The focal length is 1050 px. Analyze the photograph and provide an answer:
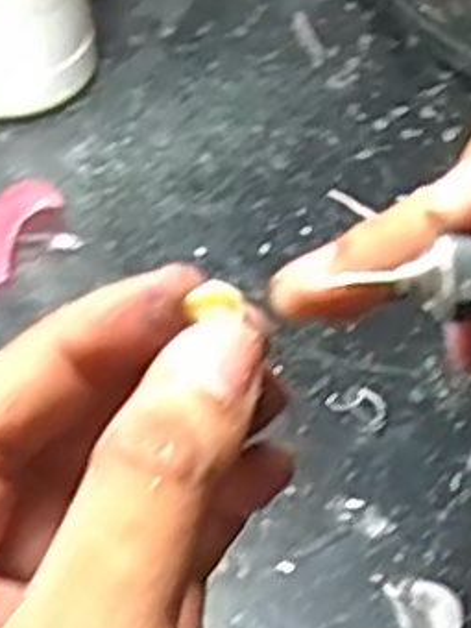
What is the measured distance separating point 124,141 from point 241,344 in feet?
0.790

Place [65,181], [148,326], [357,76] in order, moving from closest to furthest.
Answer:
[148,326] → [65,181] → [357,76]

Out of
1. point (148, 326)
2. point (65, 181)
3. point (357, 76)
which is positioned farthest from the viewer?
point (357, 76)

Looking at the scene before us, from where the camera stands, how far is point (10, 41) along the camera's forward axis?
0.385 m

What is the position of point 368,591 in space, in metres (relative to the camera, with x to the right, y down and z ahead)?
(0.036, 0.075, 0.280)

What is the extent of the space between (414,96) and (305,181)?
0.067 metres

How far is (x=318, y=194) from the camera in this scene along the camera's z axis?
1.262ft

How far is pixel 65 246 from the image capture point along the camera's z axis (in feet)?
1.197

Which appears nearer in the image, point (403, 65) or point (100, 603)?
point (100, 603)

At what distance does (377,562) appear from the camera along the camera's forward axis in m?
0.286

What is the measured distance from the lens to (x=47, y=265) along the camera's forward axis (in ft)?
1.189

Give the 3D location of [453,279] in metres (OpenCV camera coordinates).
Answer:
(0.035, -0.005, 0.164)

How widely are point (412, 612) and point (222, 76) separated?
0.799 feet

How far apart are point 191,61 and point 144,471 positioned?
1.024 ft

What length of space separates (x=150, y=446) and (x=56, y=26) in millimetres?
269

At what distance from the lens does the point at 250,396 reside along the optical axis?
176 mm

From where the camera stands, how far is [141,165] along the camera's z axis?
0.398 metres

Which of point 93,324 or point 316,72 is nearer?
point 93,324

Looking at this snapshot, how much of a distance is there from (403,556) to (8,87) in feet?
0.751

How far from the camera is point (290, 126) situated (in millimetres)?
412

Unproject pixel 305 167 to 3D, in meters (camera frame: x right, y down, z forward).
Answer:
(0.027, -0.055, 0.397)

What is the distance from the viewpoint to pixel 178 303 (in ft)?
0.594
